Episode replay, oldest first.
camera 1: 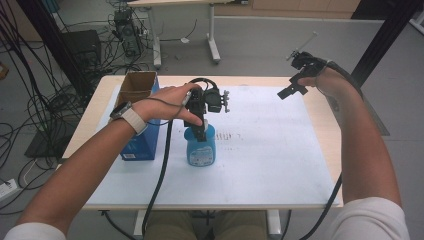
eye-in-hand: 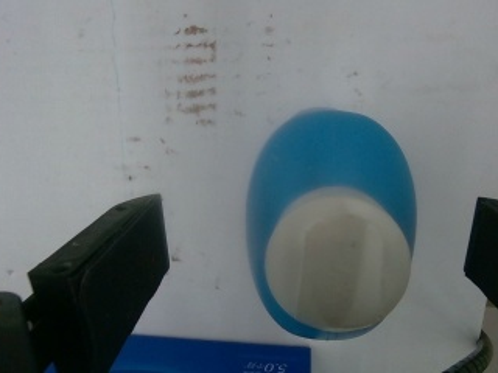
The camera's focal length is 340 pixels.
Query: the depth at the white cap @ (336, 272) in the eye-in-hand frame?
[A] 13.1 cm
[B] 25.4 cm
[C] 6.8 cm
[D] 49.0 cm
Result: [C]
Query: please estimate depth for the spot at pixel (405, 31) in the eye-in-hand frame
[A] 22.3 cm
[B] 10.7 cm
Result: [A]
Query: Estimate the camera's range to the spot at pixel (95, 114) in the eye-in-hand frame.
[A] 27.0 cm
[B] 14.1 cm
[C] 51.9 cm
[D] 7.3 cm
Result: [A]
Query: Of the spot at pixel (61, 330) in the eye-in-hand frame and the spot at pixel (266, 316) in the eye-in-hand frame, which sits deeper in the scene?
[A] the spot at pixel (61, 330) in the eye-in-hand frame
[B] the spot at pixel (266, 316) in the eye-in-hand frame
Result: [B]
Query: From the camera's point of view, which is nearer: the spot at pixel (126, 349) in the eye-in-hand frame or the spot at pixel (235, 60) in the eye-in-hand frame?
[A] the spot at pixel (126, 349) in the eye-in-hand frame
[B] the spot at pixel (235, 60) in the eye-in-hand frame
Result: [B]
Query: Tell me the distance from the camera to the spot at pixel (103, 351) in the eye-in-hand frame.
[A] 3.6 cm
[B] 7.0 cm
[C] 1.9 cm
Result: [B]
